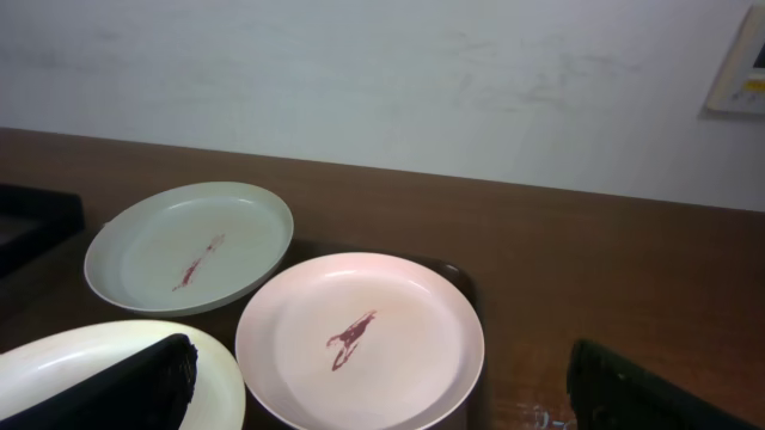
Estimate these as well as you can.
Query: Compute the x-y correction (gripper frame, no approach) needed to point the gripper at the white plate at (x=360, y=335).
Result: It's 1.6 cm to the left and 14.8 cm down.
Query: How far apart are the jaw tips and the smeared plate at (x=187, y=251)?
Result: The gap is 34.6 cm.
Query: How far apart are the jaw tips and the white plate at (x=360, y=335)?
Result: The gap is 22.8 cm.
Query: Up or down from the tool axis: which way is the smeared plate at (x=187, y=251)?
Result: It's down.
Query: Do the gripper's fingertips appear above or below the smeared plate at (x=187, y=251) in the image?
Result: The gripper's fingertips appear below the smeared plate at (x=187, y=251) in the image.
